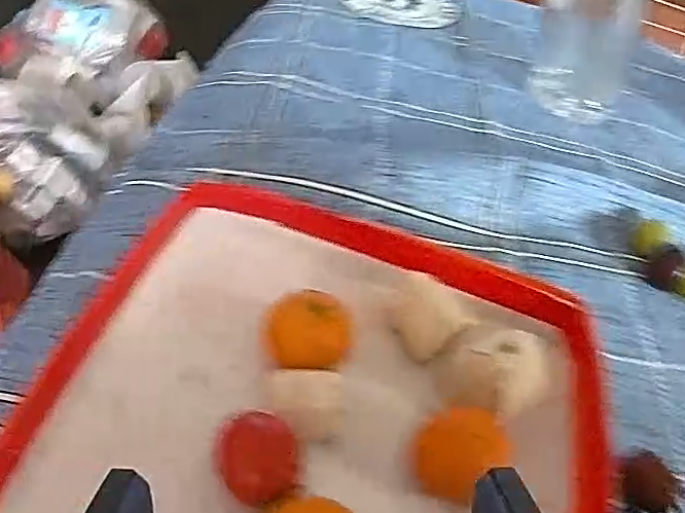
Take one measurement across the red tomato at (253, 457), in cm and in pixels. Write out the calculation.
Physical size ≈ 2.8 cm
Endpoints: (220, 474), (295, 437)
Size in the image = √((295 − 220)² + (474 − 437)²) = 84 px
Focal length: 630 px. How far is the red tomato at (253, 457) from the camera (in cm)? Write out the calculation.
Depth = focal length × physical size ÷ size in the image = 630 × 2.8 ÷ 84 = 21.0 cm
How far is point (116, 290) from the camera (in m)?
0.245
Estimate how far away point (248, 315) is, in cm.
27.3
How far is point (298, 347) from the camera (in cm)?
24.1
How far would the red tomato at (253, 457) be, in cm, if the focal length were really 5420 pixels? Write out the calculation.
Depth = focal length × physical size ÷ size in the image = 5420 × 2.8 ÷ 84 = 180.7 cm
